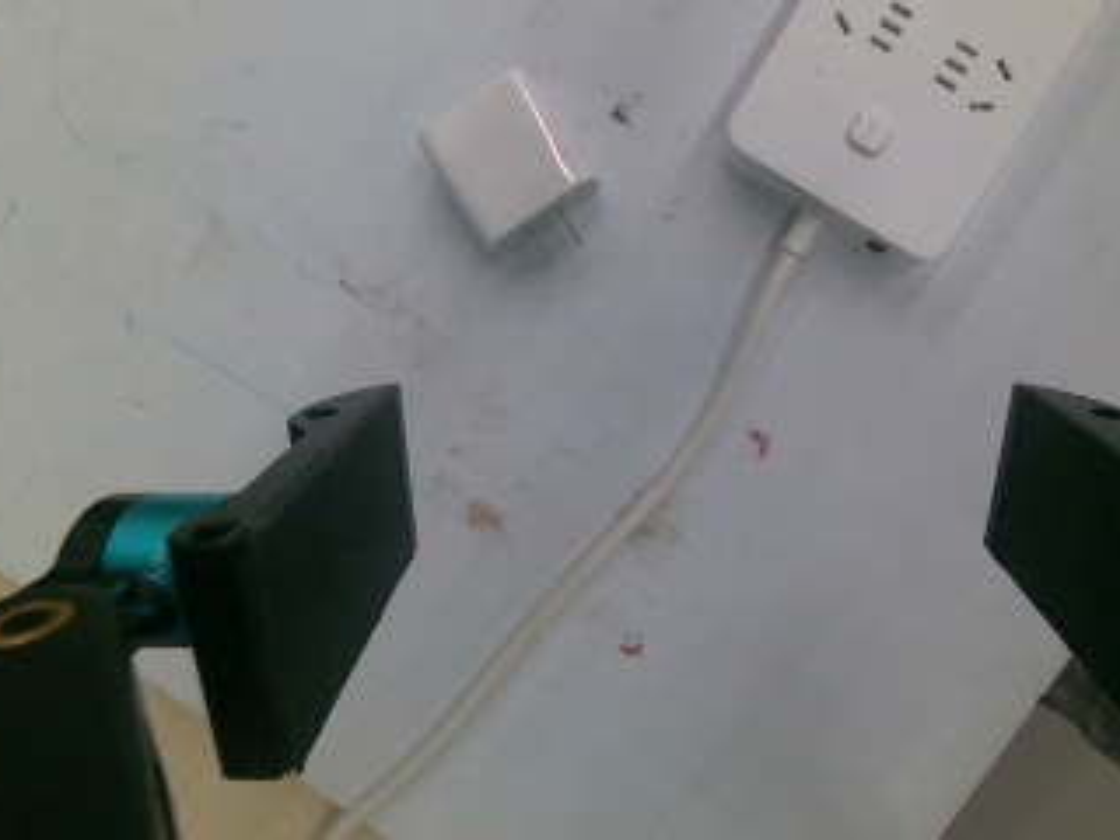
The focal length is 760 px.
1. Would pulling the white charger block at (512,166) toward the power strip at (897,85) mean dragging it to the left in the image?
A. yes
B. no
B. no
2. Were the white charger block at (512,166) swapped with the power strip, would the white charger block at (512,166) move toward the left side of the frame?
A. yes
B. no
B. no
